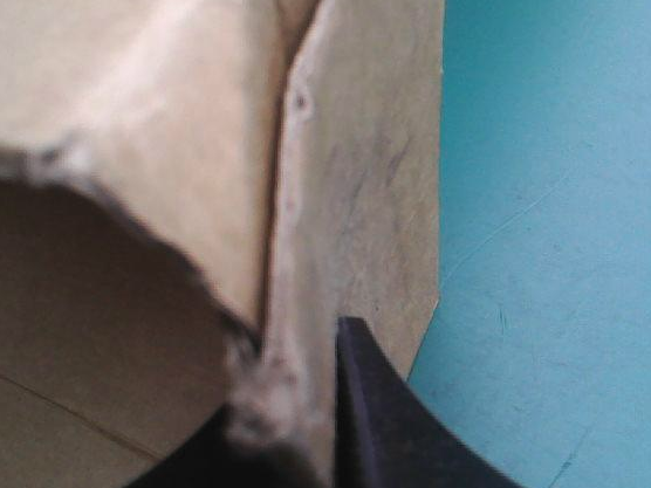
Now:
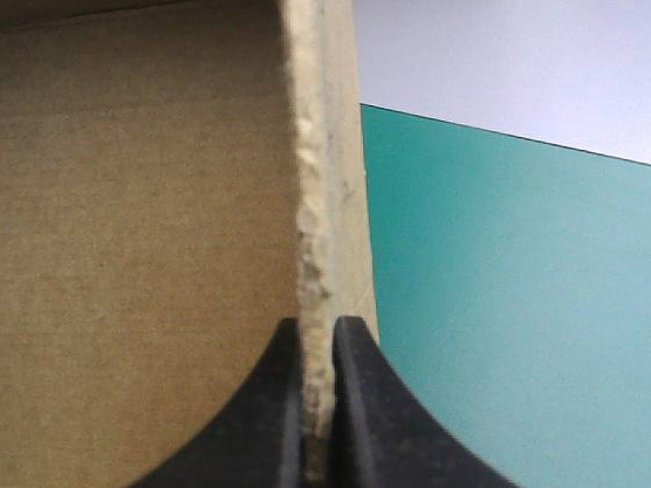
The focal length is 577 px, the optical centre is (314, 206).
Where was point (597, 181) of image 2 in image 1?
out of view
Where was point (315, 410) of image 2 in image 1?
moved
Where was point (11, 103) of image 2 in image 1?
out of view
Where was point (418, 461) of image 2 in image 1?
on the gripper
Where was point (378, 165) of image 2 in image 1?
out of view
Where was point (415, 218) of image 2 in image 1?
out of view
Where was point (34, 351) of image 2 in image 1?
out of view
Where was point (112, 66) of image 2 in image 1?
out of view
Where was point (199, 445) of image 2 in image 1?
on the gripper
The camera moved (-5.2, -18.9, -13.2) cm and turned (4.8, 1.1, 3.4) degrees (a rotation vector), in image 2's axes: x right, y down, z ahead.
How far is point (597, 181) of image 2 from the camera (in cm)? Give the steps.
In image 1: out of view, so can't triangulate
Depth by eye ≈ 50.4 cm
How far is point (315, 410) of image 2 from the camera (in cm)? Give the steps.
In image 1: it moved, so can't triangulate
Depth by eye ≈ 9.8 cm
